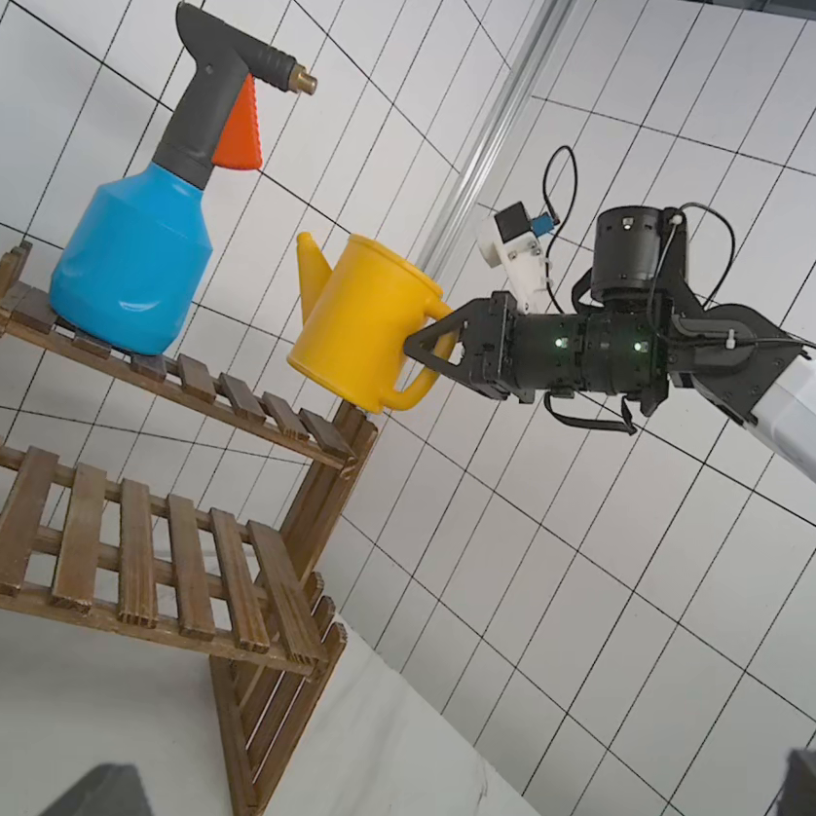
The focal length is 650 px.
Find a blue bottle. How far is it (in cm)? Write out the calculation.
Position in the image: (128, 275)
Edges: (95, 336), (251, 37)
Size in pixels = √((251 - 95)² + (336 - 37)²) = 337 px
True size ≈ 23.8 cm
Depth = focal length · true size / size in pixels = 650 · 23.8 / 337 = 45.9 cm
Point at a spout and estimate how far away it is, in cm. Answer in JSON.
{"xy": [316, 271], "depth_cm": 54.7}
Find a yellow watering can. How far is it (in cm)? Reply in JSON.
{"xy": [368, 299], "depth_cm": 50.4}
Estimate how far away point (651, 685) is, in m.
0.752
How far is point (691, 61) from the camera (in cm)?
82.6
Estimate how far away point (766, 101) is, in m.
0.773
